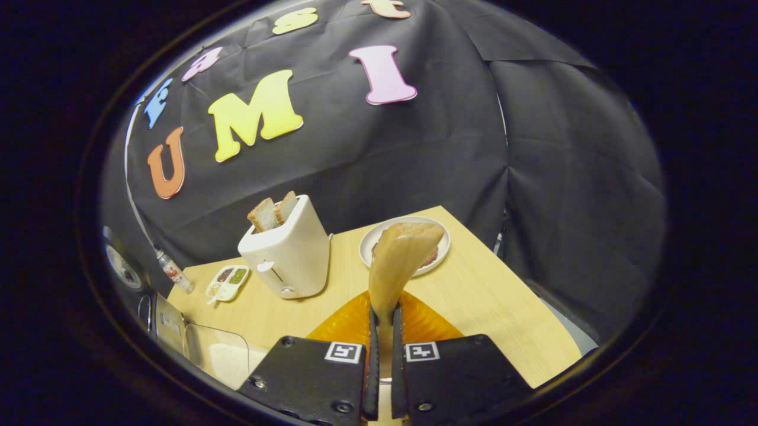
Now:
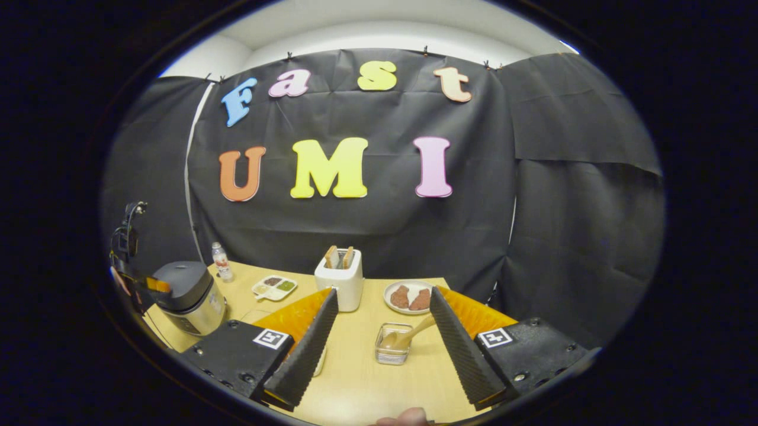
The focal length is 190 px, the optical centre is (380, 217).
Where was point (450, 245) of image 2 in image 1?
[437, 164]
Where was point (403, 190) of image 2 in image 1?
[350, 104]
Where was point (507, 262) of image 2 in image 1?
[513, 175]
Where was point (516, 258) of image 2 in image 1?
[521, 168]
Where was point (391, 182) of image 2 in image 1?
[331, 100]
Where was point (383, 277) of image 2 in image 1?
[358, 225]
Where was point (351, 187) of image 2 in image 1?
[281, 122]
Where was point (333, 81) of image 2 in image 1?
[246, 41]
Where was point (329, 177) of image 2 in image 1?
[253, 122]
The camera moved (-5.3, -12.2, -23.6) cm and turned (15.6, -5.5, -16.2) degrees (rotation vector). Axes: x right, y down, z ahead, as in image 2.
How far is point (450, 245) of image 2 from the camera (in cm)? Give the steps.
In image 1: (437, 164)
Lens distortion: too large to triangulate
Estimated depth ≈ 86.6 cm
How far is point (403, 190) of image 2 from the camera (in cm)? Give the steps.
In image 1: (350, 104)
Lens distortion: too large to triangulate
Estimated depth ≈ 83.5 cm
